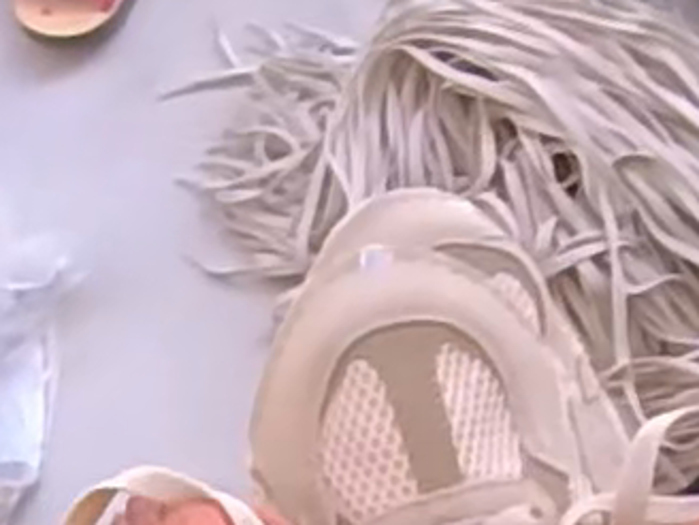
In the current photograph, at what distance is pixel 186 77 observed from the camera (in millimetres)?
1027

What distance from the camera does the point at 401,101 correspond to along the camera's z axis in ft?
2.977

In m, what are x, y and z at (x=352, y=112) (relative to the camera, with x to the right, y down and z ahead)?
(0.002, -0.096, 0.915)

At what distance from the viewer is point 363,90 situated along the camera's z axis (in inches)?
36.13

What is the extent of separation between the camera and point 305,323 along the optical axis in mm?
409

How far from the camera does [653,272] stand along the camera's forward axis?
2.652 ft

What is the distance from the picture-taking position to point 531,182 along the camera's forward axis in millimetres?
839

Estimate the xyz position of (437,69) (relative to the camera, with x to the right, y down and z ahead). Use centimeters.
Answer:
(5.6, -12.1, 89.5)

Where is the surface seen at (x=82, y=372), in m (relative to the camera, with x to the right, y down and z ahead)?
(-0.170, 0.070, 0.922)

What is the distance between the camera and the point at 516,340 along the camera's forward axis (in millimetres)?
420

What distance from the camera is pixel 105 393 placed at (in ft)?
2.986

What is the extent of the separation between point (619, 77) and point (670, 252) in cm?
11.0

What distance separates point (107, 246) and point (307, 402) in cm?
58.6

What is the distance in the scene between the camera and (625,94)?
0.838m

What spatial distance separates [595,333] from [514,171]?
0.110 m
